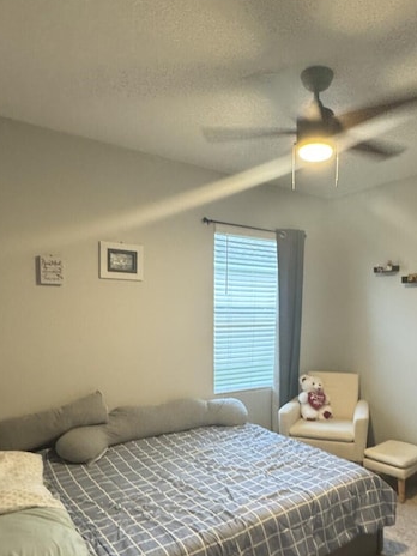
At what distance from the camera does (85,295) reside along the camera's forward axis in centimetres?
308

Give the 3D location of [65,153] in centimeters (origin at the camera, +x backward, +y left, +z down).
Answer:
(-310, 92, -79)

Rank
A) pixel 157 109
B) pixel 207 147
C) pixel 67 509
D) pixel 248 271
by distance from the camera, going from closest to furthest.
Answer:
pixel 67 509 < pixel 157 109 < pixel 207 147 < pixel 248 271

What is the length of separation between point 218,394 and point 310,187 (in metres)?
2.12

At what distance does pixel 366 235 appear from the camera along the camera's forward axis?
3859mm

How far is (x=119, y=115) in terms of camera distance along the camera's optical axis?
276 centimetres

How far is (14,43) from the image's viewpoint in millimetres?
2120

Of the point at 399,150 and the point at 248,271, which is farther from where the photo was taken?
the point at 248,271

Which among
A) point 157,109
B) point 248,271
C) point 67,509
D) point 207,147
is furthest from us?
point 248,271

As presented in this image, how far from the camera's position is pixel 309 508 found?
1.83 m

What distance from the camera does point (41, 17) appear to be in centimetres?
191

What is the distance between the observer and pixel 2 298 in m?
2.82

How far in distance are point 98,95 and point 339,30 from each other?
4.40 ft

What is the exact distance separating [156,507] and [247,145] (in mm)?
2393

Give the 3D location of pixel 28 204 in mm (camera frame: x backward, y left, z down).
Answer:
(-2962, 1127, -437)

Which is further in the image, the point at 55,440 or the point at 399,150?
the point at 55,440

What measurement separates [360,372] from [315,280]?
1.04m

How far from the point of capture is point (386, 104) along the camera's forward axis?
1.83 metres

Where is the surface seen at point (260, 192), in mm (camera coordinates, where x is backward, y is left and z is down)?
(-3890, -509, -756)

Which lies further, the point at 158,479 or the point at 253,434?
the point at 253,434

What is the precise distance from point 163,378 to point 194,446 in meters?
0.70

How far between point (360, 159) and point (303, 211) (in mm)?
1031

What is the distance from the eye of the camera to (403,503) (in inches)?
106
